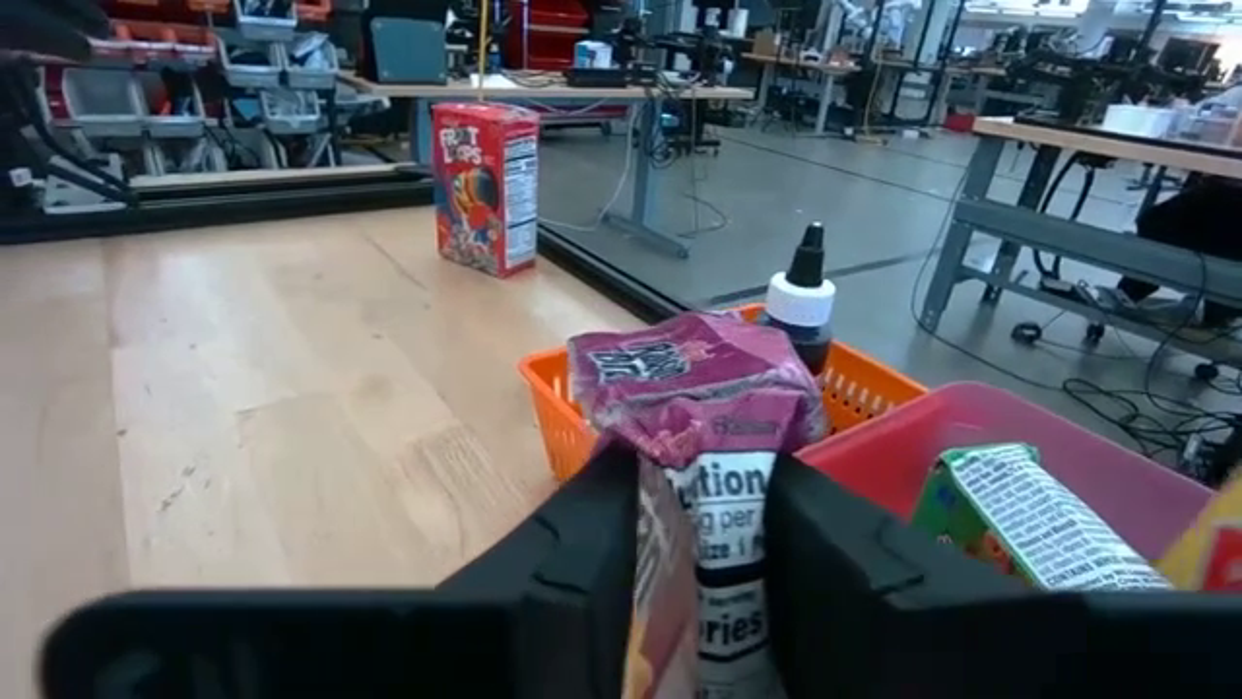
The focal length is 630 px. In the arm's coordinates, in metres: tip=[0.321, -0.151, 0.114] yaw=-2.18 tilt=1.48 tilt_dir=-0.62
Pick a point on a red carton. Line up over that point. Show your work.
Red carton: at (486, 133)
Spot straight below the gripper: (684, 460)
Offset right in the image ≈ -0.108 m
Offset up in the image ≈ 0.377 m
Image right, in the arm's axes = (cos(yaw), sin(yaw)) = (cos(-2.18), sin(-2.18)) = (-0.572, -0.820)
Image up, in the arm's axes = (-sin(yaw), cos(yaw)) = (0.820, -0.572)
Move = offset right * image right + offset up * image up = -0.108 * (-0.572, -0.820) + 0.377 * (0.820, -0.572) = (0.371, -0.127) m
New position = tip + move = (0.321, -0.151) + (0.371, -0.127) = (0.692, -0.278) m
Length of the move = sqrt(0.371^2 + (-0.127)^2) = 0.392 m
Already lined up (within 0.02 m)? 0.392 >= 0.02, so no
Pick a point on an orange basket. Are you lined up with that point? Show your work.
Orange basket: at (868, 389)
Spot straight below the gripper: (684, 460)
Offset right in the image ≈ 0.112 m
Offset up in the image ≈ 0.172 m
Image right, in the arm's axes = (cos(yaw), sin(yaw)) = (cos(-2.18), sin(-2.18)) = (-0.572, -0.820)
Image up, in the arm's axes = (-sin(yaw), cos(yaw)) = (0.820, -0.572)
Move = offset right * image right + offset up * image up = 0.112 * (-0.572, -0.820) + 0.172 * (0.820, -0.572) = (0.077, -0.190) m
New position = tip + move = (0.321, -0.151) + (0.077, -0.190) = (0.398, -0.341) m
Length of the move = sqrt(0.077^2 + (-0.190)^2) = 0.205 m
Lined up (within 0.02 m)? 0.205 >= 0.02, so no
